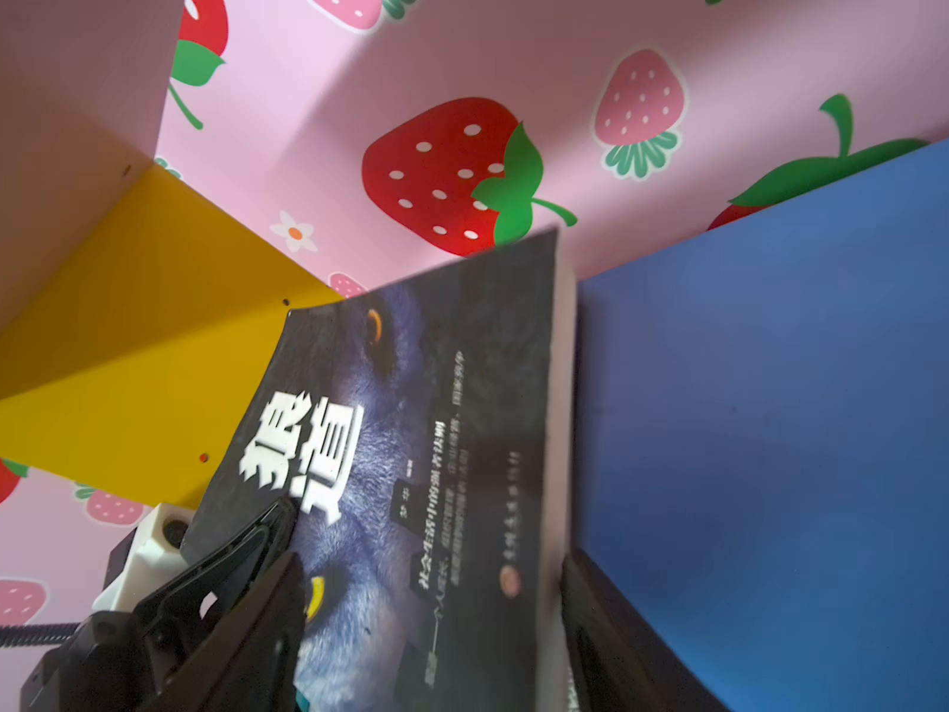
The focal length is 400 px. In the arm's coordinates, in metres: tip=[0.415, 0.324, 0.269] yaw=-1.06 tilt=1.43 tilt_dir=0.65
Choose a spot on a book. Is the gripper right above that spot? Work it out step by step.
Book: at (405, 423)
Going straight down, the gripper lands at: (501, 607)
Offset right in the picture ≈ -0.020 m
Offset up in the picture ≈ 0.063 m
Picture right, in the arm's axes = (cos(yaw), sin(yaw)) = (cos(-1.06), sin(-1.06)) = (0.489, -0.872)
Picture up, in the arm's axes = (-sin(yaw), cos(yaw)) = (0.872, 0.489)
Move = offset right · picture right + offset up · picture up = -0.020 · (0.489, -0.872) + 0.063 · (0.872, 0.489) = (0.045, 0.048) m
Goal = tip + move = (0.415, 0.324) + (0.045, 0.048) = (0.460, 0.372) m
Length of the move = √(0.045² + 0.048²) = 0.066 m
Lined up (within 0.02 m)? 0.066 ≥ 0.02, so no
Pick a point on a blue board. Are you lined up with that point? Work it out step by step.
Blue board: at (793, 372)
Going straight down, the gripper lands at: (501, 607)
Offset right in the picture ≈ 0.093 m
Offset up in the picture ≈ 0.065 m
Picture right, in the arm's axes = (cos(yaw), sin(yaw)) = (cos(-1.06), sin(-1.06)) = (0.489, -0.872)
Picture up, in the arm's axes = (-sin(yaw), cos(yaw)) = (0.872, 0.489)
Move = offset right · picture right + offset up · picture up = 0.093 · (0.489, -0.872) + 0.065 · (0.872, 0.489) = (0.102, -0.049) m
Goal = tip + move = (0.415, 0.324) + (0.102, -0.049) = (0.517, 0.275) m
Length of the move = √(0.102² + (-0.049)²) = 0.113 m
Lined up (within 0.02 m)? 0.113 ≥ 0.02, so no
